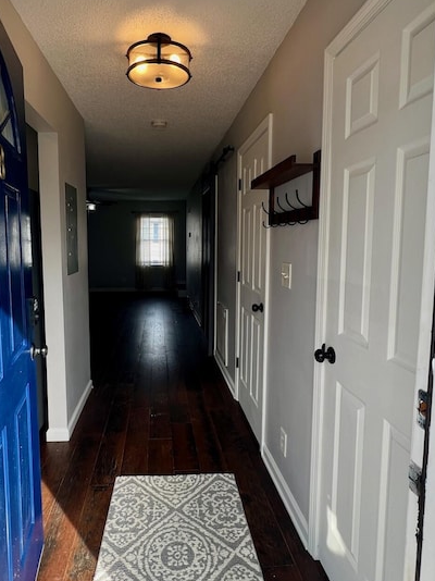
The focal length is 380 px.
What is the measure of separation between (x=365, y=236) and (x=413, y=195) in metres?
0.25

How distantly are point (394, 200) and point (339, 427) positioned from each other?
0.86 metres

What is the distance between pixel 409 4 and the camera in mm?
1069

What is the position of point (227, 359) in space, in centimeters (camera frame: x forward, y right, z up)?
(379, 8, -67)

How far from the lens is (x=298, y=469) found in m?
1.92

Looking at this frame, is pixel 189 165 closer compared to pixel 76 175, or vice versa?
pixel 76 175

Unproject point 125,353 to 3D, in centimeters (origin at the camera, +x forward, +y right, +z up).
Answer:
(469, -116, -77)

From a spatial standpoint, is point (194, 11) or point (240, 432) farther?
point (240, 432)

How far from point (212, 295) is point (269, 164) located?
2597mm

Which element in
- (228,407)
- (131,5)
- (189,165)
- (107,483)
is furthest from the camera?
(189,165)

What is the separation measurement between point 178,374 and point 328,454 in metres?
2.54

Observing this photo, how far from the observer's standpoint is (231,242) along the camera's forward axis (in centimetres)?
363

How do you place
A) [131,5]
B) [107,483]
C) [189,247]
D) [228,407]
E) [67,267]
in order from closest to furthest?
[131,5]
[107,483]
[67,267]
[228,407]
[189,247]

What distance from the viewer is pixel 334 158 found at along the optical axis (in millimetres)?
1509

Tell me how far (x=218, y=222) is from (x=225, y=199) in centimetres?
51

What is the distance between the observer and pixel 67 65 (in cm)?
217

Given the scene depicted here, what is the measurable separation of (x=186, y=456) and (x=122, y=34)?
2464 mm

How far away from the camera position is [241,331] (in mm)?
3197

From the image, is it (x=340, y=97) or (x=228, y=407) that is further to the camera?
(x=228, y=407)

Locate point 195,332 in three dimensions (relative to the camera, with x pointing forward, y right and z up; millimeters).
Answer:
(5866, -371, -629)

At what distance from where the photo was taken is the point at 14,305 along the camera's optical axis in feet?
4.28

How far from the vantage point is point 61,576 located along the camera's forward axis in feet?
5.16

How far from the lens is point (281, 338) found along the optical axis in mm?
2176
